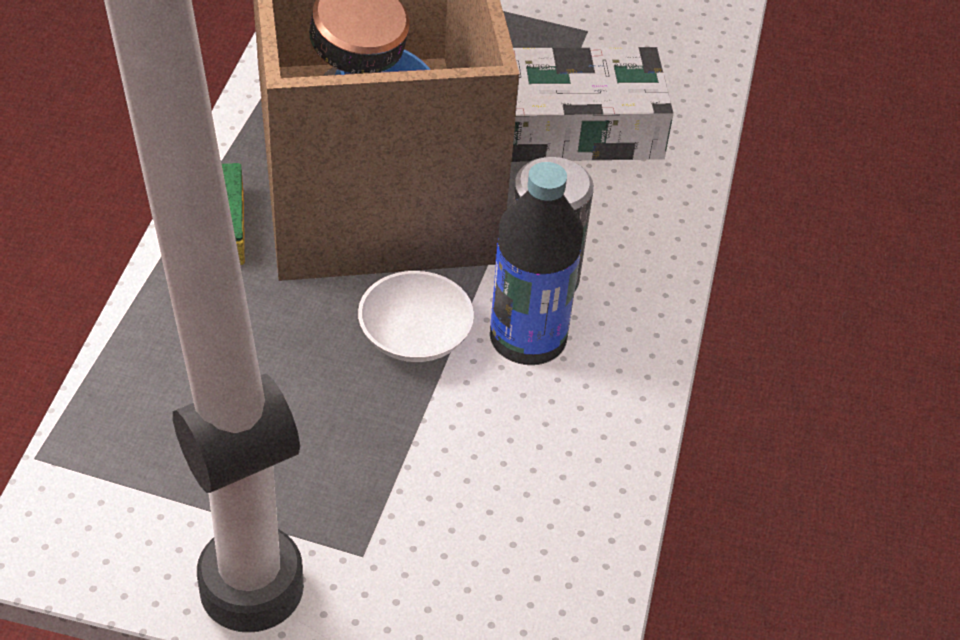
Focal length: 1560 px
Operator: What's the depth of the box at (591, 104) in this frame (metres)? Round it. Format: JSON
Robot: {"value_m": 1.5}
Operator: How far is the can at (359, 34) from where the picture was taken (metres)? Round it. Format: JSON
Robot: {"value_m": 1.3}
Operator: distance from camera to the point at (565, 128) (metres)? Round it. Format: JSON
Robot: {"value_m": 1.5}
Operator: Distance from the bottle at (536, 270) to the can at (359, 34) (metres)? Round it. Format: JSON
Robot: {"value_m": 0.3}
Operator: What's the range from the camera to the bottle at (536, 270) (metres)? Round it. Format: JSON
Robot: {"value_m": 1.2}
